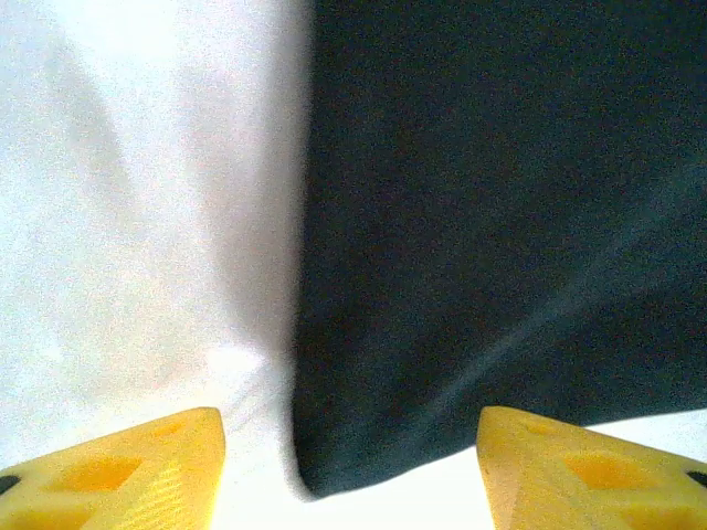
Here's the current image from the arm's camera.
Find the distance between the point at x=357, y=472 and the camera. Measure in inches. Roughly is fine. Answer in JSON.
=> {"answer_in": 5}
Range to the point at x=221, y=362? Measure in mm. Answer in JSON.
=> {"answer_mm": 108}
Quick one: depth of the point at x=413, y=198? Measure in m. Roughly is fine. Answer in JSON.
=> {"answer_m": 0.11}
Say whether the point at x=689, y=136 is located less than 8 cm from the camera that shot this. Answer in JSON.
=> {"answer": false}
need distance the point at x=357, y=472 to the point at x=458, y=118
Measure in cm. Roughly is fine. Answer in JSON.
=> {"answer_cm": 11}
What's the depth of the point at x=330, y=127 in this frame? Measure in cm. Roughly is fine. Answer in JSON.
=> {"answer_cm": 10}
